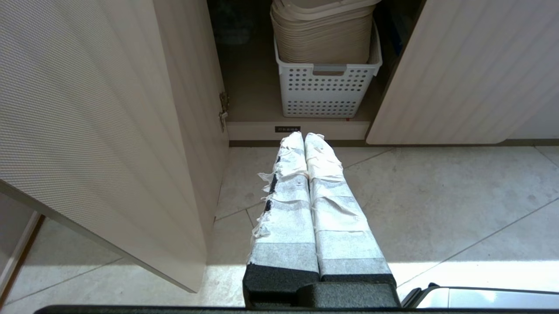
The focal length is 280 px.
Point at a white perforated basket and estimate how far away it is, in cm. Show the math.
Pixel: (323, 87)
Endpoints: (280, 81), (378, 68)
Span in the image = sqrt((378 - 280)^2 + (81 - 68)^2) = 99 px
True span: about 24.6 cm
Distance from the camera = focal length * true span / span in the image = 280 * 24.6 / 99 = 69.6 cm
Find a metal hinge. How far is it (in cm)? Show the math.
Pixel: (224, 97)
Endpoints: (222, 131), (224, 91)
Span in the image = sqrt((224 - 222)^2 + (131 - 91)^2) = 40 px
True span: about 10.7 cm
Distance from the camera = focal length * true span / span in the image = 280 * 10.7 / 40 = 74.9 cm
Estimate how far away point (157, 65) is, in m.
0.355
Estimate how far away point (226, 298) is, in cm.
64.7
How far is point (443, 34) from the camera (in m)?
0.534
